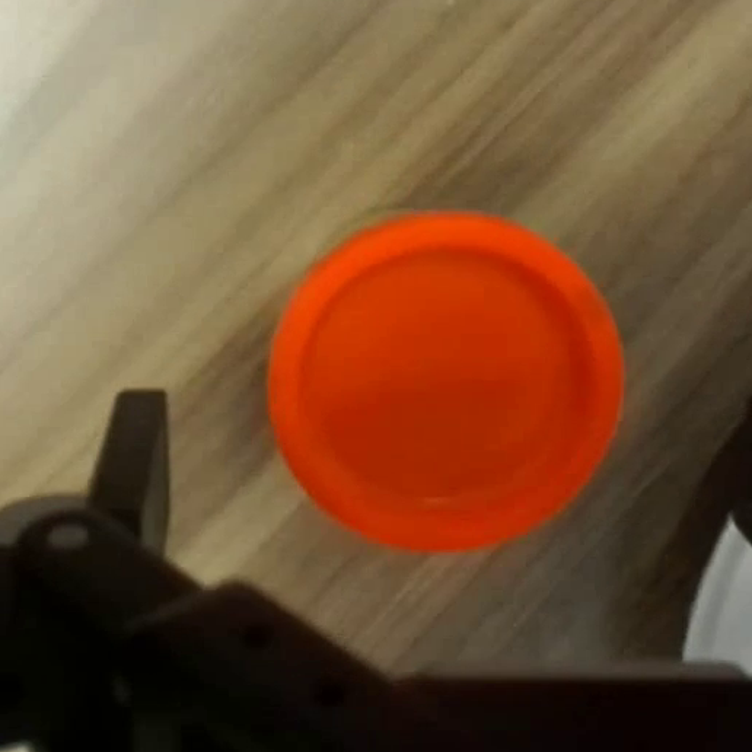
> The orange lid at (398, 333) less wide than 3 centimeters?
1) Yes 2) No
2
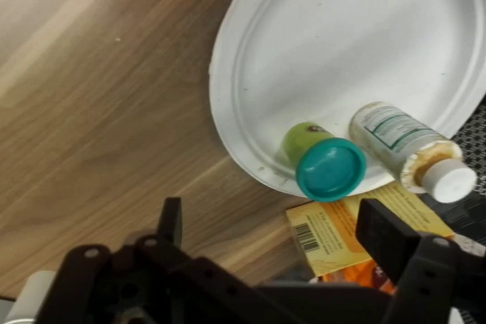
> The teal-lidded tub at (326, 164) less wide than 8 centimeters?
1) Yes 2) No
1
